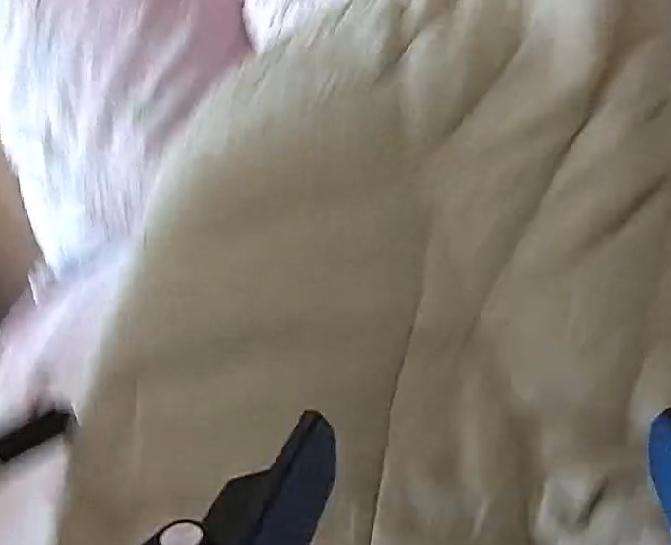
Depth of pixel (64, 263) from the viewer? Approximately 76.7 centimetres.
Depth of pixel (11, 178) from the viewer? Approximately 88.2 centimetres.
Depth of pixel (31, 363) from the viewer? Approximately 67.5 centimetres.
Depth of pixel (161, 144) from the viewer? Approximately 58.2 centimetres.
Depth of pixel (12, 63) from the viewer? Approximately 60.5 centimetres.
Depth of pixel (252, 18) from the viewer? Approximately 50.9 centimetres.
